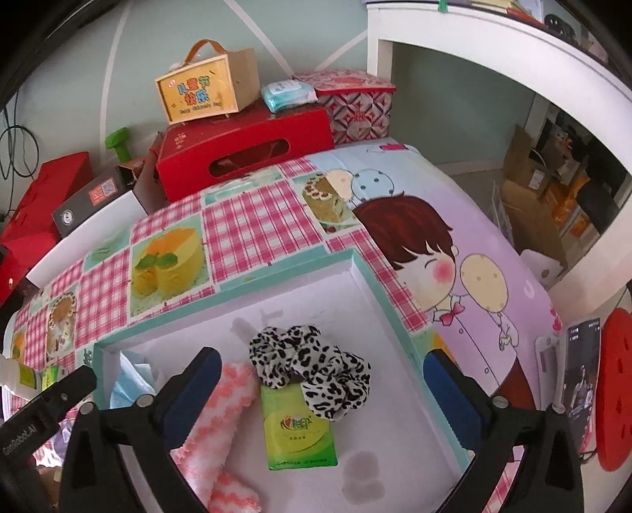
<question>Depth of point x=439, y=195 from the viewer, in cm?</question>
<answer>27.4 cm.</answer>
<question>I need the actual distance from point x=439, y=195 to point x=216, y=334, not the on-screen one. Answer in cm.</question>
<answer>30.3 cm.</answer>
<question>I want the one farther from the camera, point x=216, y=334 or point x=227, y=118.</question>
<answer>Point x=227, y=118.</answer>
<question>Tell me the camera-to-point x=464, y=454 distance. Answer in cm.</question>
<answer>11.5 cm.</answer>
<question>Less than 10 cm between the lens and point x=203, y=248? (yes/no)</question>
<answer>No.</answer>
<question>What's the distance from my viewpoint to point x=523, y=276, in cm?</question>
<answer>20.8 cm.</answer>
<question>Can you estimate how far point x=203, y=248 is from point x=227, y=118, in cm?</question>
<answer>32.3 cm.</answer>
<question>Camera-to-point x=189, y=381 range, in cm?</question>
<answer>7.7 cm.</answer>
